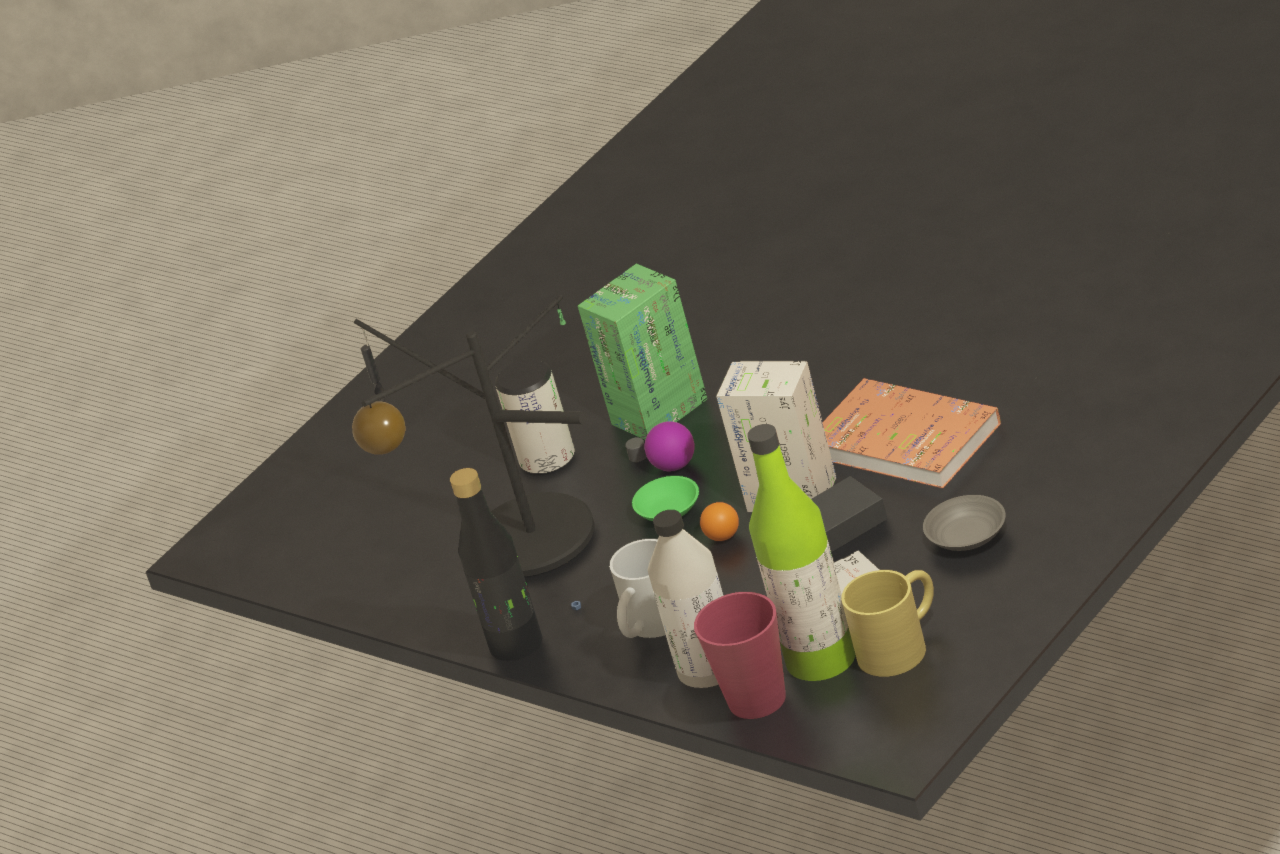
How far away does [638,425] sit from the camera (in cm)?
502.9

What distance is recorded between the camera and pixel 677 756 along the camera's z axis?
570.5 centimetres

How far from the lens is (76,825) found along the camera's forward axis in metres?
5.876

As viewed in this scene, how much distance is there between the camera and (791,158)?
17.898 ft

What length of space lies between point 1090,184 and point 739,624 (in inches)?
36.79

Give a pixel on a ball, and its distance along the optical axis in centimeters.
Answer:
(669, 446), 493.8 centimeters

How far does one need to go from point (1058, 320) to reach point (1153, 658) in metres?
0.758

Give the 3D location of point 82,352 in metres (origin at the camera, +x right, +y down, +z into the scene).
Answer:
(-0.871, -0.116, 6.836)

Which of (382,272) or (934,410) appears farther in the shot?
(382,272)

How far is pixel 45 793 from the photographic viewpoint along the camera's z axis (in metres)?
5.949

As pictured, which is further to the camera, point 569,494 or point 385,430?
point 569,494

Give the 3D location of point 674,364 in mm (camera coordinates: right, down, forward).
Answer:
(40, -72, 5019)

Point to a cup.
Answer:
(744, 652)

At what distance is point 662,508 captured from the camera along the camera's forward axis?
193.50 inches

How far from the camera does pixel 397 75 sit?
287.87 inches

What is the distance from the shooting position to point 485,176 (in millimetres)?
6986

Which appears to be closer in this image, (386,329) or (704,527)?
(704,527)

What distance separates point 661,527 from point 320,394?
210.6 centimetres

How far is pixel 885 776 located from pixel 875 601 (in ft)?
0.770
